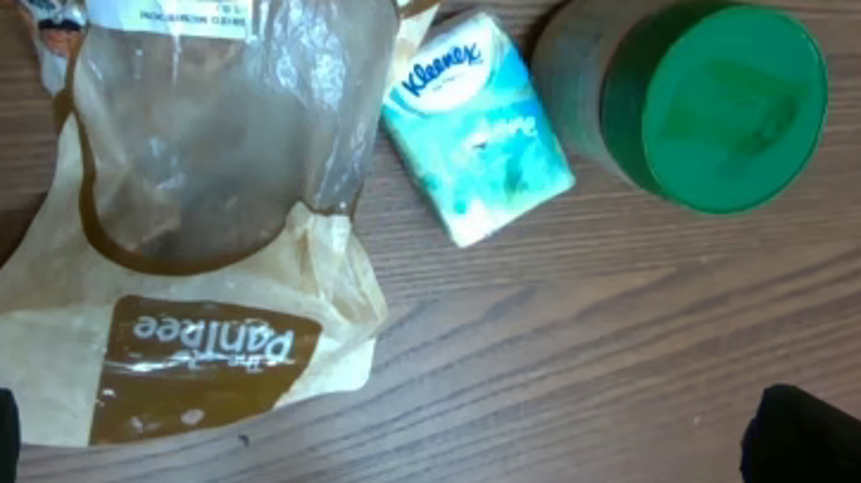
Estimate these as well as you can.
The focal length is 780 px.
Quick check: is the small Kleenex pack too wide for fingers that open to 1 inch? yes
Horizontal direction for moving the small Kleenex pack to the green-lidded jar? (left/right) right
